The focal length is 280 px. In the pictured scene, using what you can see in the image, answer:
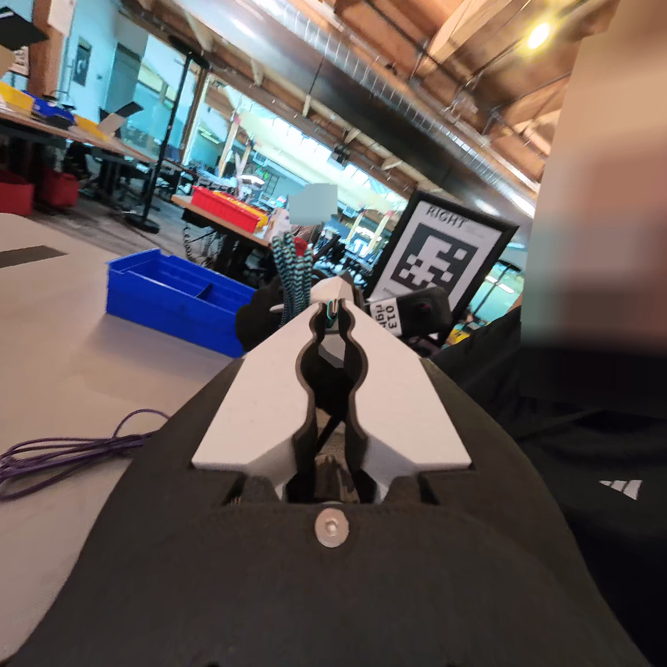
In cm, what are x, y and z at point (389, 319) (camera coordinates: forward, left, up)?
(29.2, -5.9, 1.5)

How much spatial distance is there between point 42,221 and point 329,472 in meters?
3.231

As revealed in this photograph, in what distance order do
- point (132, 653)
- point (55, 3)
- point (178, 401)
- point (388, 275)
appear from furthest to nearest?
point (55, 3), point (388, 275), point (178, 401), point (132, 653)

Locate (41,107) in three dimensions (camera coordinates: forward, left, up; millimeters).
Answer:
(2318, 2419, 1869)

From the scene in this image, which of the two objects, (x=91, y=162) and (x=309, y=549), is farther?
(x=91, y=162)

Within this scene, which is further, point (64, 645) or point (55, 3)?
point (55, 3)

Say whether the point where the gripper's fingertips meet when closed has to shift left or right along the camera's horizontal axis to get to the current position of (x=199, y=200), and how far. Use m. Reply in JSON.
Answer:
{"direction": "left", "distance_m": 0.820}

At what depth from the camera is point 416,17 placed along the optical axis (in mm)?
3117

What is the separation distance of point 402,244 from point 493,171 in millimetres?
4189

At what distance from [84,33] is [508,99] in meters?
6.754

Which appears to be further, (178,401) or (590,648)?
(178,401)

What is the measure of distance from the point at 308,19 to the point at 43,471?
14.007 feet

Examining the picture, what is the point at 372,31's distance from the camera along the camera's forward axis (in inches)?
129.76

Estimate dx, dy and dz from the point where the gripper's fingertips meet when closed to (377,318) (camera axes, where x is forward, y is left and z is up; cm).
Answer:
(14.9, -4.7, 0.0)

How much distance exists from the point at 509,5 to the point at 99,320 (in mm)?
4038

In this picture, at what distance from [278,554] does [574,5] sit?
3.950 meters

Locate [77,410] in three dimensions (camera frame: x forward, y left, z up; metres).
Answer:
(0.350, 0.319, -0.097)

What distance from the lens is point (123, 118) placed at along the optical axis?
2.822 meters

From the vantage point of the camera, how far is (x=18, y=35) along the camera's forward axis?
5.491 feet

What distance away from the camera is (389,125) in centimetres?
391.1

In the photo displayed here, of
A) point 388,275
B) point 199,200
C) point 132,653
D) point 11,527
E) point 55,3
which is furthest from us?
point 55,3

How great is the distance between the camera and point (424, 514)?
0.166 ft

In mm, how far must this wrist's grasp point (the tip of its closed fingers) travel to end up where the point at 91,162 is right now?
5219

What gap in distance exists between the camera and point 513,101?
3533mm

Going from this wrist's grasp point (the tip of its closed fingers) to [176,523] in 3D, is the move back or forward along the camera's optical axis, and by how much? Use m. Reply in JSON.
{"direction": "back", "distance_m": 0.098}

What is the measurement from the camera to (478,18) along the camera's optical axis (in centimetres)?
236.3

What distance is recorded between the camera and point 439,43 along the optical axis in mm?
2880
